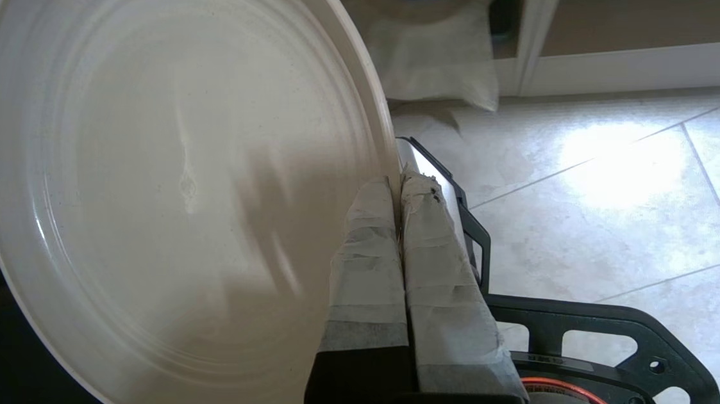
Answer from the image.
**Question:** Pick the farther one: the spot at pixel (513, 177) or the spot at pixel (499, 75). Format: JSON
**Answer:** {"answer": "spot at pixel (513, 177)"}

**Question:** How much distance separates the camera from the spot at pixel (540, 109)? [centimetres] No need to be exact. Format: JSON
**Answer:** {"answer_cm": 101}

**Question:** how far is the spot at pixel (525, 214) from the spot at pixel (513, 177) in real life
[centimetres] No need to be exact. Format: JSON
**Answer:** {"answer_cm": 10}

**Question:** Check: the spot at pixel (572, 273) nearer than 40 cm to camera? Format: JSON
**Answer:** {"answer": false}

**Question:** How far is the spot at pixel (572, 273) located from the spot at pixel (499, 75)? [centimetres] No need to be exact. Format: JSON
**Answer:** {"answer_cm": 56}

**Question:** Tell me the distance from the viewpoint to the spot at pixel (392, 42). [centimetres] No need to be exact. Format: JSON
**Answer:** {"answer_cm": 65}

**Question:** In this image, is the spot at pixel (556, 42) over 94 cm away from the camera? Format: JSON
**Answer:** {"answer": false}

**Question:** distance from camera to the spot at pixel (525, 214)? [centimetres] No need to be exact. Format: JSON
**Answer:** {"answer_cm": 104}

